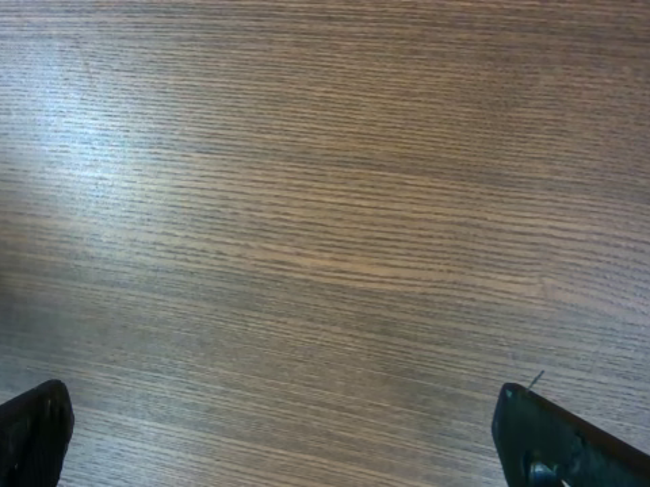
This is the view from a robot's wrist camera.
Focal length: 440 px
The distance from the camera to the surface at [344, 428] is 204 mm.
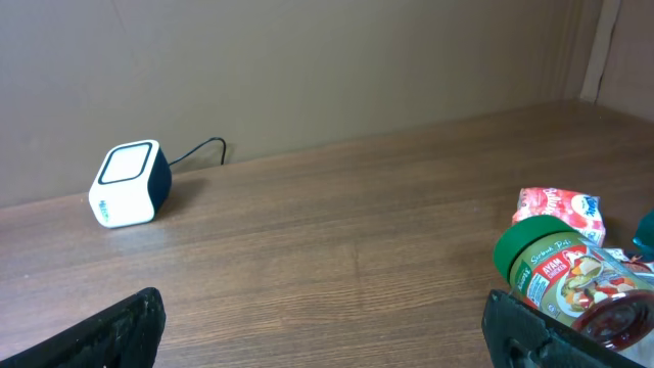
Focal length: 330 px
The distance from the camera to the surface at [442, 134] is 577 mm.
